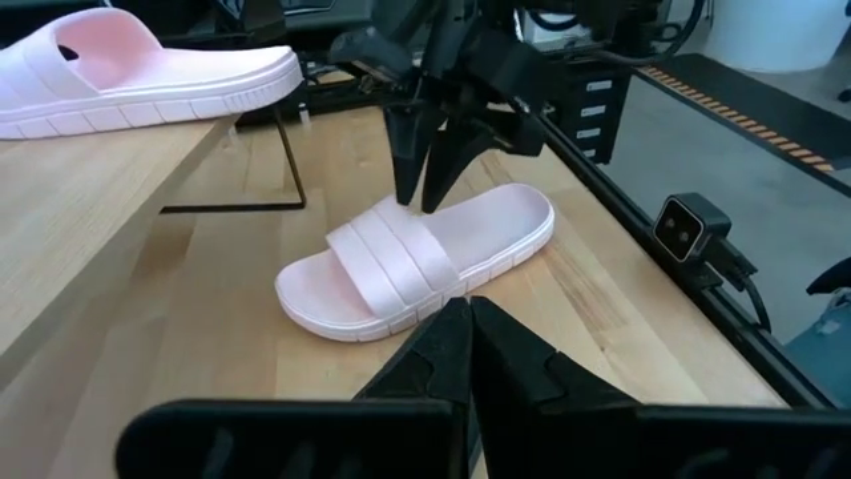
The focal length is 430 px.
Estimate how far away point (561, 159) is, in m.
0.53
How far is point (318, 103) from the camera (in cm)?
65.9
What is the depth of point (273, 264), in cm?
41.4
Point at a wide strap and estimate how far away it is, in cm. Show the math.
Pixel: (396, 265)
Endpoints: (353, 283), (430, 233)
Apparent span = sqrt((430 - 353)**2 + (283 - 233)**2) = 92 px
Real span ~ 6.9 cm
Depth = focal length * real span / apparent span = 430 * 6.9 / 92 = 32.2 cm
